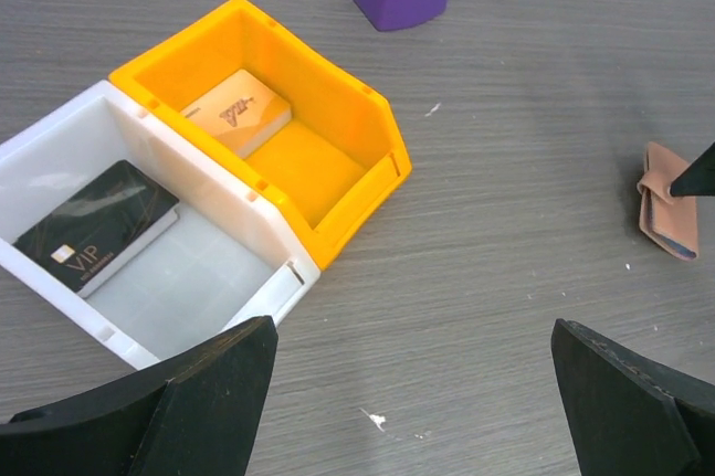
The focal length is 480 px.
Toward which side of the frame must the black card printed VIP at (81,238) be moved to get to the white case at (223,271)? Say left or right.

Right.

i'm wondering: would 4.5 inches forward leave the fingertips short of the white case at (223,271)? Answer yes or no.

Yes.

